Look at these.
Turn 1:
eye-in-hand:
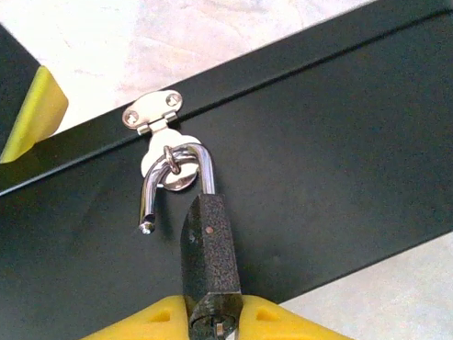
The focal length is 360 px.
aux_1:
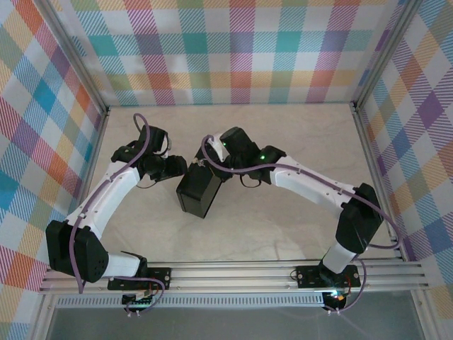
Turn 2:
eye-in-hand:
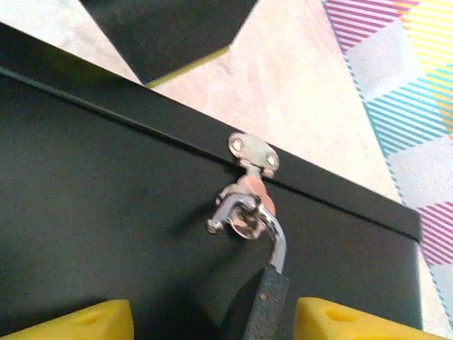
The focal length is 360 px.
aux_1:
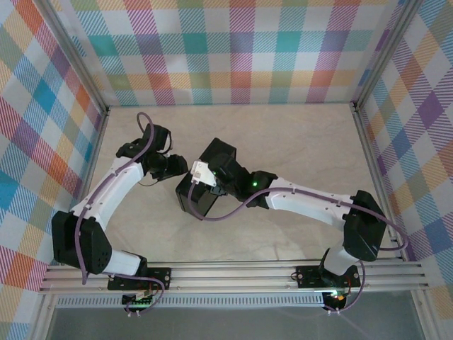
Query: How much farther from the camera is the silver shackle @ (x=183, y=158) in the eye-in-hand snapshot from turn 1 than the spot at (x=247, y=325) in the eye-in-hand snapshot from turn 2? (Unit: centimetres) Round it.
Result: 4
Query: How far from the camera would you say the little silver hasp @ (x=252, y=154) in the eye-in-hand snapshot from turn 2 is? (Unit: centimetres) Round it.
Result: 14
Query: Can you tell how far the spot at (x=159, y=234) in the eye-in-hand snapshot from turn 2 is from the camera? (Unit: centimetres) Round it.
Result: 11
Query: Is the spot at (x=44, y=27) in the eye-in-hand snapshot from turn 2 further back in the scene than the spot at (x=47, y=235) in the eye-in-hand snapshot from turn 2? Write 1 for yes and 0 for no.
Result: 1
